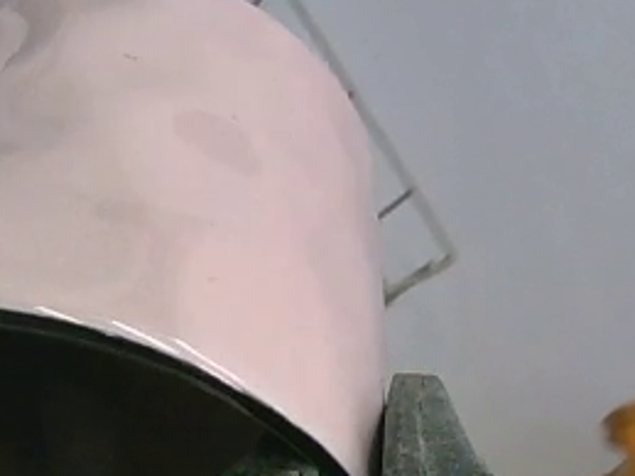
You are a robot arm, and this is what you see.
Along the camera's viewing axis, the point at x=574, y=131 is 70.0 cm out.
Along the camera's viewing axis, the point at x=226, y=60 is 14.1 cm out.
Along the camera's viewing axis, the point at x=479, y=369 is 72.8 cm out.
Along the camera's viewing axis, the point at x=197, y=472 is 16.0 cm out.
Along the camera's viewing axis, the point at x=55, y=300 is 9.7 cm out.
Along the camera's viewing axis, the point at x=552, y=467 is 66.2 cm out.
